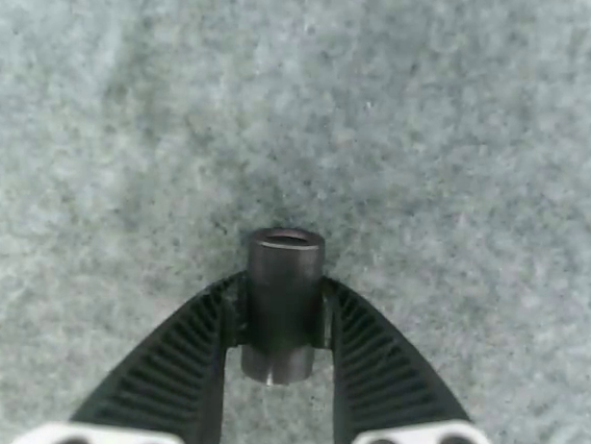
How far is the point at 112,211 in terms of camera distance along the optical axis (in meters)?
0.116

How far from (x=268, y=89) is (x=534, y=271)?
8.1 centimetres

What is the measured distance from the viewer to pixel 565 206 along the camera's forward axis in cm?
11.7

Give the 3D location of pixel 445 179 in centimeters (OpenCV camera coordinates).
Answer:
(3.7, -1.0, 11.5)

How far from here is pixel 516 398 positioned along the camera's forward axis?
0.128 metres

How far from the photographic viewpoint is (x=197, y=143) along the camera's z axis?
0.112 metres

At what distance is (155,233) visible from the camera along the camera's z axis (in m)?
0.117

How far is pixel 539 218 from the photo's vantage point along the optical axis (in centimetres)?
11.8

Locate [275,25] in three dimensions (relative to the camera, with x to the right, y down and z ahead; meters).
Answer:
(-0.005, -0.045, 0.107)

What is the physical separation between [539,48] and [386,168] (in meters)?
0.045

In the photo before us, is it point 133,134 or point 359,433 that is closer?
point 359,433

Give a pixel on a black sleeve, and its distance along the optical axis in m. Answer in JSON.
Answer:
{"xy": [282, 305], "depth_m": 0.109}

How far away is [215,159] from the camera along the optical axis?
113 millimetres

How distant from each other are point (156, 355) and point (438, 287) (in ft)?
0.230

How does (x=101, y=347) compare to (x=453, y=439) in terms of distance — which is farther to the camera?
(x=101, y=347)

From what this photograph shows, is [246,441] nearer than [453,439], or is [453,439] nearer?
[453,439]

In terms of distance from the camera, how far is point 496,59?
0.359ft
